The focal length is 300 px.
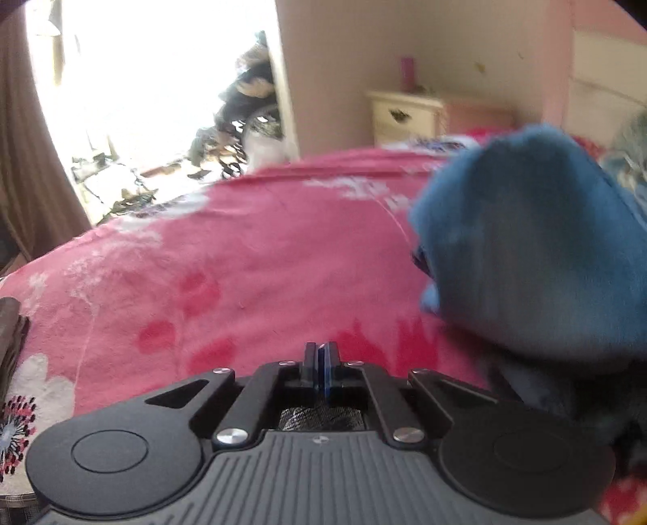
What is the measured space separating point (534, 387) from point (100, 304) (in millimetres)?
454

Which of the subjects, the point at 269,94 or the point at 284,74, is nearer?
the point at 284,74

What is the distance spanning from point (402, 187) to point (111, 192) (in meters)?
1.957

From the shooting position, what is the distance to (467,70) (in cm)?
101.4

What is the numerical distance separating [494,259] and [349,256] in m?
0.174

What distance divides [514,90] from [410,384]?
1304mm

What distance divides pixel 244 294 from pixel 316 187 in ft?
0.808

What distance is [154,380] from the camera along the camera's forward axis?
0.224 metres

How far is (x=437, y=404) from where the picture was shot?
6.9 cm

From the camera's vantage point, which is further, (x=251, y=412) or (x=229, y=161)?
(x=229, y=161)

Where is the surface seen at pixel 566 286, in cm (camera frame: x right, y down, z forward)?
(14.7, 0.5, 14.1)

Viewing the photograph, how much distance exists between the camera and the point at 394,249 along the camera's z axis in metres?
0.323

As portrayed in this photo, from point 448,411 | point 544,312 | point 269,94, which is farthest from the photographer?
point 269,94

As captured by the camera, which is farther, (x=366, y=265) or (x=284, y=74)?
(x=284, y=74)

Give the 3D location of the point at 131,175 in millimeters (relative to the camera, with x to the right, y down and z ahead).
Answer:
(-1425, -762, 1780)

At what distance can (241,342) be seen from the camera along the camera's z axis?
0.251 m

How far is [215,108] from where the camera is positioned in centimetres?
163.0

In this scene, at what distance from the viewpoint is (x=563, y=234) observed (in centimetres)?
15.0

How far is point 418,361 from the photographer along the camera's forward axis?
0.214 meters

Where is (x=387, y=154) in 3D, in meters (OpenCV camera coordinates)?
(0.120, -0.244, 0.548)

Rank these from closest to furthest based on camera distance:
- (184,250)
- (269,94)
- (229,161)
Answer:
1. (184,250)
2. (269,94)
3. (229,161)

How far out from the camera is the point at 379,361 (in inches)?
8.65

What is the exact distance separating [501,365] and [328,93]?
1426mm
